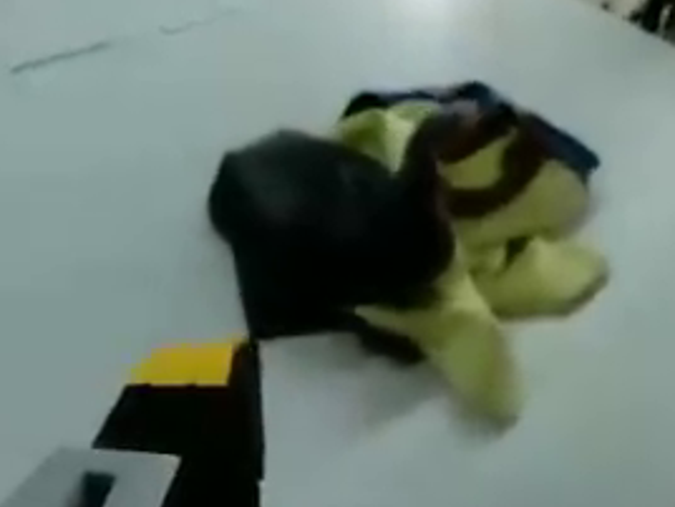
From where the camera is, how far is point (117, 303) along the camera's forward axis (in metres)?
0.279

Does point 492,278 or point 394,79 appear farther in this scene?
point 394,79

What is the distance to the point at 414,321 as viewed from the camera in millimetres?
243

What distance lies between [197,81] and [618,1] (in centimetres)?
253.7

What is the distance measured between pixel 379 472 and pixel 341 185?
13.0cm

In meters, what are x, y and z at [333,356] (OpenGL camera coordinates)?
(-0.004, -0.050, -0.261)

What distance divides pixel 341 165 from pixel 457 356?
106 mm

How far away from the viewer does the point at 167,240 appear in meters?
0.310

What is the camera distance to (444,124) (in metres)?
0.228

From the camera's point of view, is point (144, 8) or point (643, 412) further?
point (144, 8)

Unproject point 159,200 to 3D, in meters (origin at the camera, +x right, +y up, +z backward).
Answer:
(-0.116, 0.027, -0.334)

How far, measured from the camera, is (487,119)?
0.322 metres

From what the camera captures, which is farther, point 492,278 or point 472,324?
point 492,278

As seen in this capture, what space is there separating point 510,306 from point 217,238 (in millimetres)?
169

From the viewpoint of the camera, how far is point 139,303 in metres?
0.280

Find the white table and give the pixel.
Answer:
(11,182)

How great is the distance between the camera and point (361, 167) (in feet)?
0.846

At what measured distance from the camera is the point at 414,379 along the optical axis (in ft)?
0.824
